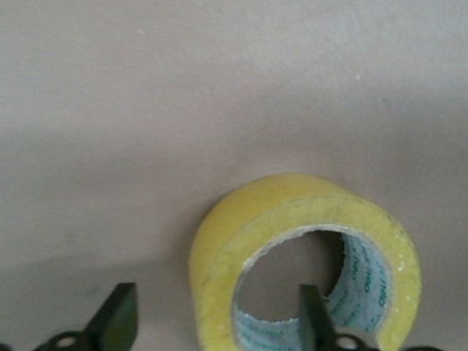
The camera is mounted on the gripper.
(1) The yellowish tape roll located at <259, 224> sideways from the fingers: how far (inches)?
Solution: 0.7 in right
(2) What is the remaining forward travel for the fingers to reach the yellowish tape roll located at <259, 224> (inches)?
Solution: 0.2 in
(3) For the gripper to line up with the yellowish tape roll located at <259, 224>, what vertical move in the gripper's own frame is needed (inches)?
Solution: 1.5 in up
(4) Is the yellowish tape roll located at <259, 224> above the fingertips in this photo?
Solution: yes
